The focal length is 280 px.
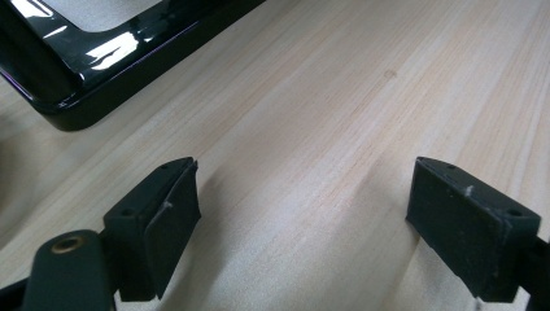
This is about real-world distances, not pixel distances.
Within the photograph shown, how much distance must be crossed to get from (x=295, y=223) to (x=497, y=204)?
0.195ft

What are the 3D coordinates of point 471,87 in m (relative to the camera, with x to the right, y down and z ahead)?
(0.094, -0.032, 0.132)

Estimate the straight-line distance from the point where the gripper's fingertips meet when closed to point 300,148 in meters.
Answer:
0.01

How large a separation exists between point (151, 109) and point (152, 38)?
0.03 meters

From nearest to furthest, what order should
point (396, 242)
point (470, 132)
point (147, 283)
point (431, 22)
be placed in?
point (147, 283) < point (396, 242) < point (470, 132) < point (431, 22)

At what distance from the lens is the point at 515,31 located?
0.15 m

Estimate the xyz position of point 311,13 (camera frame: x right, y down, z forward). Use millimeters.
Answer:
(22, -80, 159)

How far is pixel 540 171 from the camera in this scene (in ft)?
0.36

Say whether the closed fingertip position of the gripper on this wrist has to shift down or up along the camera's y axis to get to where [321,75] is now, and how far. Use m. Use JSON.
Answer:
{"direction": "up", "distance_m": 0.045}

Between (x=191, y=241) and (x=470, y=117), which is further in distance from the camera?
(x=470, y=117)

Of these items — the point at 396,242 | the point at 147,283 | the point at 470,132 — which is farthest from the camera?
the point at 470,132

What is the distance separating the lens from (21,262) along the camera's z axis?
9.3 cm

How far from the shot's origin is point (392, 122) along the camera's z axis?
123mm

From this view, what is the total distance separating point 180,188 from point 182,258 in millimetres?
33

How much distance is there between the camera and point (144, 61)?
125 mm

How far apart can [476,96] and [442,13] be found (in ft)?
0.20

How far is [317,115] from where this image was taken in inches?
4.91

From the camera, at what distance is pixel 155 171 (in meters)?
0.08

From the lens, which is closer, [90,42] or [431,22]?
[90,42]

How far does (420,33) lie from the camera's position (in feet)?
0.50

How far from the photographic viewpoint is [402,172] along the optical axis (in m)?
0.11

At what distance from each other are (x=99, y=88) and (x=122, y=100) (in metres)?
0.01

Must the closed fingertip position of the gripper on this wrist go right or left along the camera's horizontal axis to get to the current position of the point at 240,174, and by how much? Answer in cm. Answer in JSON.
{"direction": "left", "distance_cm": 2.4}

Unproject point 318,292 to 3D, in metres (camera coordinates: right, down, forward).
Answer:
(0.014, 0.045, 0.091)

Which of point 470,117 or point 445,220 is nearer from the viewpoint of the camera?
point 445,220

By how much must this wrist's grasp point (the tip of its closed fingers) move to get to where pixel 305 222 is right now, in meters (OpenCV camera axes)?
(0.001, 0.018, -0.010)

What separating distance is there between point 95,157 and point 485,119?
0.551 feet
